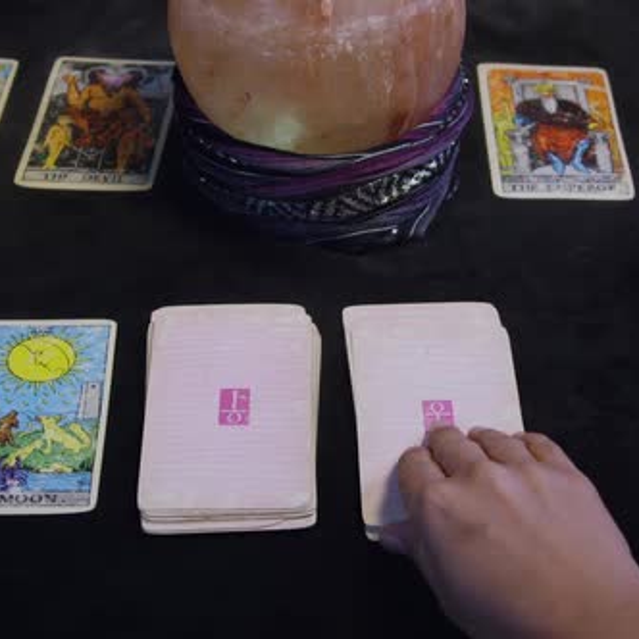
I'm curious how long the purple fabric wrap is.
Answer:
12.4cm
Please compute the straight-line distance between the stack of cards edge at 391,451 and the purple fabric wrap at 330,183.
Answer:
13.0cm
